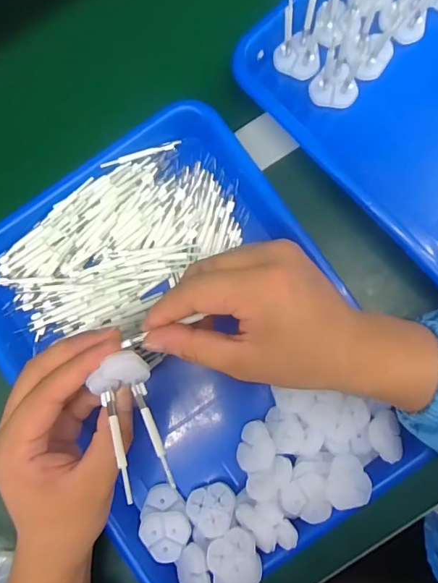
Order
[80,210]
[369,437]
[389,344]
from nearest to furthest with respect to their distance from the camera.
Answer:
[389,344]
[369,437]
[80,210]

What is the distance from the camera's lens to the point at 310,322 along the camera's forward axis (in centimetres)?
25.0

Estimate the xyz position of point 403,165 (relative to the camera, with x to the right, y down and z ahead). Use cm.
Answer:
(15.4, -10.5, 38.0)

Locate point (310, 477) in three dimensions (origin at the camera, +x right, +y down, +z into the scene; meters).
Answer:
(0.066, 0.133, 0.317)

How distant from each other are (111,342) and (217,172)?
173mm

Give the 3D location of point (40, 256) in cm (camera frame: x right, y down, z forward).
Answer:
(-14.0, -2.8, 35.4)

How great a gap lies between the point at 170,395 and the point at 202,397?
0.098 feet

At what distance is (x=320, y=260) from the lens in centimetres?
34.0

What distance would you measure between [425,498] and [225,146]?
325mm

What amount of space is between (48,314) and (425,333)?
10.75 inches

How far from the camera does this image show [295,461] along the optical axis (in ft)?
1.083

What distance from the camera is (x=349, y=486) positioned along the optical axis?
1.008 feet

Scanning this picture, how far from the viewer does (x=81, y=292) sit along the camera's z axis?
0.347 m

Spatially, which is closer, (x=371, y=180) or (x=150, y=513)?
(x=150, y=513)

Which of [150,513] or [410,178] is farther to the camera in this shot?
[410,178]

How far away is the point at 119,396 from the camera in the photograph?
0.864ft

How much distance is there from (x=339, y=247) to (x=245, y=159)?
108mm

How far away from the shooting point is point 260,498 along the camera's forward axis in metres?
0.318

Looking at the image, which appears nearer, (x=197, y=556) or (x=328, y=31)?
(x=197, y=556)

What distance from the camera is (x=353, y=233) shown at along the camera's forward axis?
383 millimetres

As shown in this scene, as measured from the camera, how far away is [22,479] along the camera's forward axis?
0.810ft

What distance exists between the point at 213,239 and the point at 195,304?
12.7cm

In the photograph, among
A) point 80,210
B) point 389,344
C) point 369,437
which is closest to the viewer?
point 389,344
